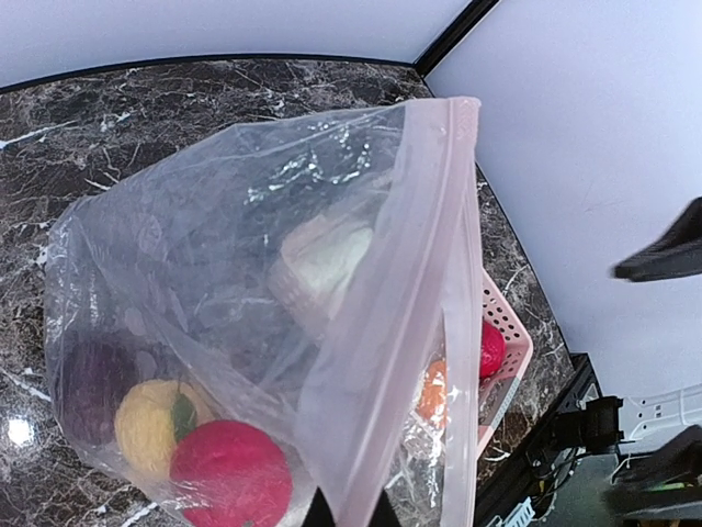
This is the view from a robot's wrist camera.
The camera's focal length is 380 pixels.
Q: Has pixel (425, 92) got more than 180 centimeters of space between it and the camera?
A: no
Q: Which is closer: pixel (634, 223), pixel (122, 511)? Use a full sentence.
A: Comparing how far pixel (634, 223) and pixel (122, 511) are from the camera, the nearer is pixel (122, 511).
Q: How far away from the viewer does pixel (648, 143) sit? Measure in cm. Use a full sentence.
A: Relative to the camera, pixel (648, 143) sits at a depth of 46.4 centimeters.
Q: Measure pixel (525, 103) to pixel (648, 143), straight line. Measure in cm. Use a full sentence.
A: Pixel (648, 143) lies at a distance from pixel (525, 103) of about 25.4 centimeters.
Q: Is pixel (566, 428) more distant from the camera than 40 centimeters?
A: yes
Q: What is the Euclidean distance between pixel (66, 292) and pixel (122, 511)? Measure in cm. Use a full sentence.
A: Pixel (66, 292) and pixel (122, 511) are 20.8 centimeters apart.
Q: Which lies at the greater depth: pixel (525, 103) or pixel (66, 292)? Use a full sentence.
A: Of pixel (525, 103) and pixel (66, 292), the more distant from the viewpoint is pixel (525, 103).
